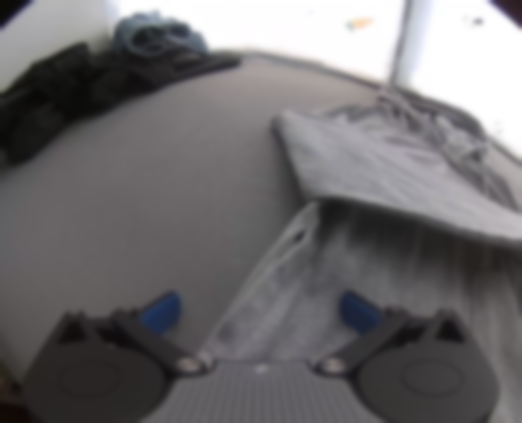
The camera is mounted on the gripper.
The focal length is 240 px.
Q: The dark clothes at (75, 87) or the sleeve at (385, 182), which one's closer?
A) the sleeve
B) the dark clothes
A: A
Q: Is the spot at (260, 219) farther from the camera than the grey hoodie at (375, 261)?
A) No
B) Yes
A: B
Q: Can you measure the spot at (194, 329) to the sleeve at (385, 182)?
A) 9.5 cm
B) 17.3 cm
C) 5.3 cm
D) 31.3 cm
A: B
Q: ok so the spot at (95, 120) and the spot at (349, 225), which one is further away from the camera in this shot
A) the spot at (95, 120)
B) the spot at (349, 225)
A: A
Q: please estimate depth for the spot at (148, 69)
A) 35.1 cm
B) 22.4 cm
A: A
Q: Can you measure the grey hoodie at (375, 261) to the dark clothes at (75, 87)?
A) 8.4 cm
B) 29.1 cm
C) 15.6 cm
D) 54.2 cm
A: D
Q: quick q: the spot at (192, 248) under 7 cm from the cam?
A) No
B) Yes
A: A
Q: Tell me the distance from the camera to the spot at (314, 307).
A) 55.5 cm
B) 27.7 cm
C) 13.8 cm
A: C
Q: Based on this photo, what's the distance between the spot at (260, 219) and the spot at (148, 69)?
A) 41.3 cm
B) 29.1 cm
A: A
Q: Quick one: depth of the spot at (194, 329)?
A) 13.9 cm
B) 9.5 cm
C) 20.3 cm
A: A
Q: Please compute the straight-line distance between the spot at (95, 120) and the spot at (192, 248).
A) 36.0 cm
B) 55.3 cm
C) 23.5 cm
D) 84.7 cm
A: A
